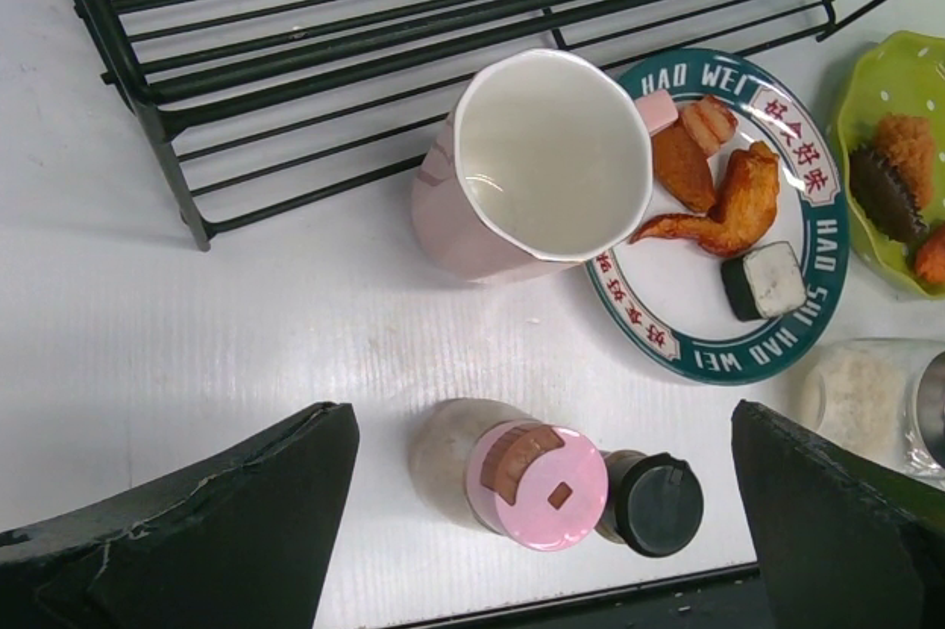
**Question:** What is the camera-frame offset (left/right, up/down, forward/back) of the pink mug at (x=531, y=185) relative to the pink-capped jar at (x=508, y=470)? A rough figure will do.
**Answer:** Right by 6 mm, up by 123 mm, forward by 82 mm

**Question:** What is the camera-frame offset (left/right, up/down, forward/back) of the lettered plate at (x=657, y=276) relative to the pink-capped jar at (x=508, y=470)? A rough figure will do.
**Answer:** Right by 79 mm, up by 84 mm, forward by 146 mm

